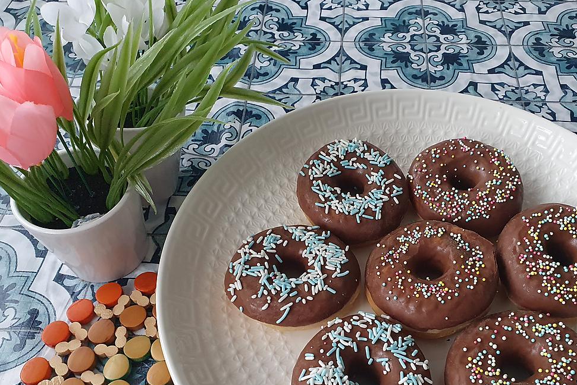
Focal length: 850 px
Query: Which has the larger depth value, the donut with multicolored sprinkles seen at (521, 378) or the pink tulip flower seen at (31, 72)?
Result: donut with multicolored sprinkles
